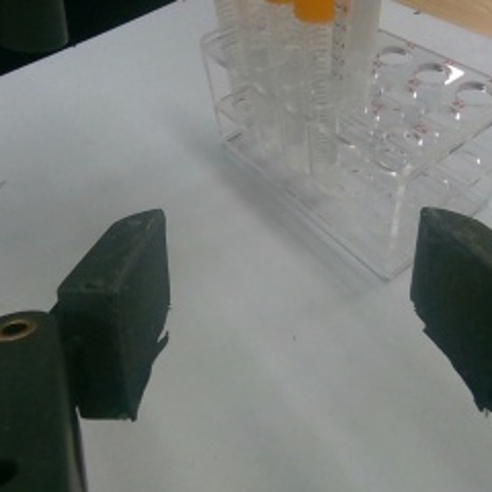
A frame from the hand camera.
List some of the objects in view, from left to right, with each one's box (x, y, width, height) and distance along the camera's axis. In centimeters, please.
clear plastic test tube: [213, 0, 37, 115], 23.3 cm
clear plastic test tube: [238, 0, 33, 86], 22.2 cm
clear plastic test tube: [295, 0, 41, 178], 20.4 cm

